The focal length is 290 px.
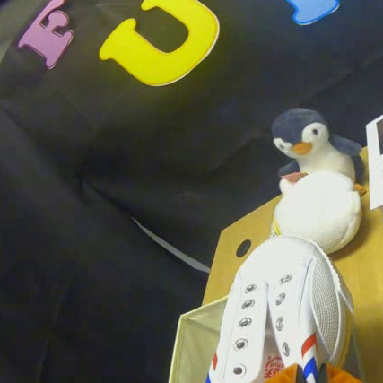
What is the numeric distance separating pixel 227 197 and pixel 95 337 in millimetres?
706

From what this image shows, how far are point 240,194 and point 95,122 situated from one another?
57.9 centimetres

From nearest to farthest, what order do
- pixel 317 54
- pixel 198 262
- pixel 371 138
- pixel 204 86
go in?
pixel 371 138 < pixel 317 54 < pixel 204 86 < pixel 198 262

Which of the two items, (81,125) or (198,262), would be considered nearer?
(81,125)

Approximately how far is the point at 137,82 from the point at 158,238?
0.697 metres

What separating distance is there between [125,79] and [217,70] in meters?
0.291

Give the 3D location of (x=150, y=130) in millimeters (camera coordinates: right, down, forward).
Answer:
(-139, -215, 897)

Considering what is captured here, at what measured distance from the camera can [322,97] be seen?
2.110 ft

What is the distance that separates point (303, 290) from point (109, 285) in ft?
3.177

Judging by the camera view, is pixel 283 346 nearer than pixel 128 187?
Yes

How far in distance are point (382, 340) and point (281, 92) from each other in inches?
25.74

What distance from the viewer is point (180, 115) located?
0.831m

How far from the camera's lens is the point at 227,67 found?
69.0 cm

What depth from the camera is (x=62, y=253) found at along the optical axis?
38.30 inches

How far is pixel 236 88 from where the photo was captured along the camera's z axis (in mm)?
719

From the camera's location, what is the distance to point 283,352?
0.123 m

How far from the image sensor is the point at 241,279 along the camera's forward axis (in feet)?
0.591

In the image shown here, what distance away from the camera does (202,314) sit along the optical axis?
1.206ft

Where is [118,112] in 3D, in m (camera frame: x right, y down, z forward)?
(-0.254, -0.288, 0.898)

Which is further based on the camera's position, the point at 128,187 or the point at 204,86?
the point at 128,187

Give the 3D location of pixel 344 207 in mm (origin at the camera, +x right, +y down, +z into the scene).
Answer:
(228, 23, 402)

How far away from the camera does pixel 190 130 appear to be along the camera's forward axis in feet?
2.789

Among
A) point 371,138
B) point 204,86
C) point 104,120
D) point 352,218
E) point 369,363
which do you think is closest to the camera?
point 369,363
